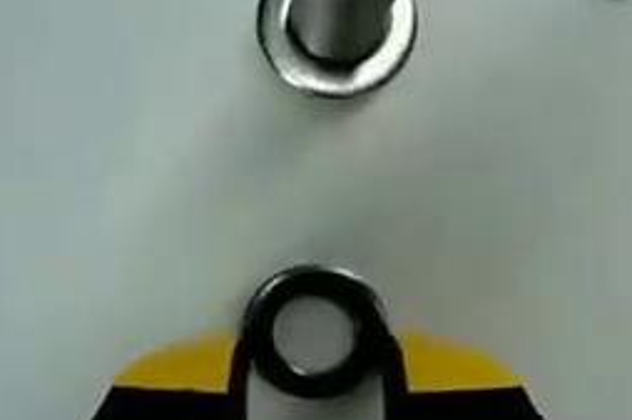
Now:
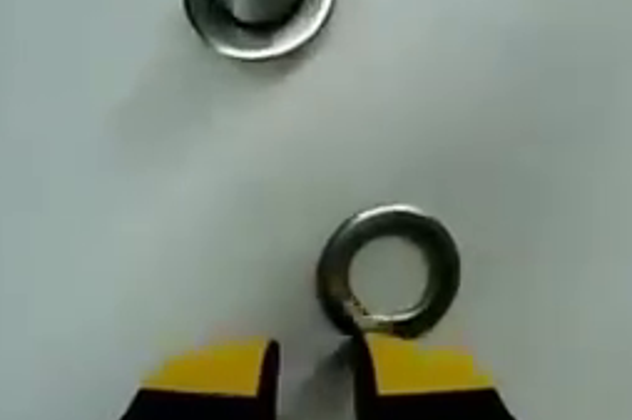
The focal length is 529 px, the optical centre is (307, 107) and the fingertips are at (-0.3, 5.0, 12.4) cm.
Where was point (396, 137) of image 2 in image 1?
[467, 165]
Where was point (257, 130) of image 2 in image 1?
[332, 164]
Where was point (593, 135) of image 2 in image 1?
out of view
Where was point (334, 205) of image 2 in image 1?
[404, 236]
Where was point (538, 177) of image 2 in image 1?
[599, 200]
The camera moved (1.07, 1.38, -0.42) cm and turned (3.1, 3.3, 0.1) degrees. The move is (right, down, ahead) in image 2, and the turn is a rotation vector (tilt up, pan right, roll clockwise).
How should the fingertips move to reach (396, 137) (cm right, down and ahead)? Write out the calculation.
In image 1: (467, 165)
Lens distortion: small
Corrected for the turn = (467, 165) rotated by (-3.1, -3.3, -0.1) degrees = (435, 193)
Disparity in y = 193 - 137 = 56 px
Pixels from centre = 193 - 107 = 86 px
Depth = (focal length * move down - pixels from centre * move ahead) / disparity = (529 * 1.38 - 86 * (-0.42)) / 56 = (730.02 - (-36.12)) / 56 = 766.14 / 56 = 13.7 cm
Right of the camera = (x - centre x) * depth / focal length = (396 - 307) * 13.7 / 529 = 2.3 cm
Down from the camera = (y - centre y) * depth / focal length = (137 - 107) * 13.7 / 529 = 0.8 cm
From the fingertips = (right, down, depth) - fingertips = (2.3, 0.8, 13.7) - (-0.3, 5.0, 12.4) = (2.6, -4.2, 1.3) cm
Would the fingertips close on that exact spot? no
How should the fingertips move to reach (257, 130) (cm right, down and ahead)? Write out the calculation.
In image 1: (332, 164)
Lens distortion: small
Corrected for the turn = (332, 164) rotated by (-3.1, -3.3, -0.1) degrees = (302, 193)
Disparity in y = 193 - 130 = 63 px
Pixels from centre = 193 - 107 = 86 px
Depth = (focal length * move down - pixels from centre * move ahead) / disparity = (529 * 1.38 - 86 * (-0.42)) / 63 = (730.02 - (-36.12)) / 63 = 766.14 / 63 = 12.2 cm
Right of the camera = (x - centre x) * depth / focal length = (257 - 307) * 12.2 / 529 = -1.2 cm
Down from the camera = (y - centre y) * depth / focal length = (130 - 107) * 12.2 / 529 = 0.5 cm
From the fingertips = (right, down, depth) - fingertips = (-1.2, 0.5, 12.2) - (-0.3, 5.0, 12.4) = (-0.9, -4.5, -0.2) cm
Would the fingertips close on that exact spot? no
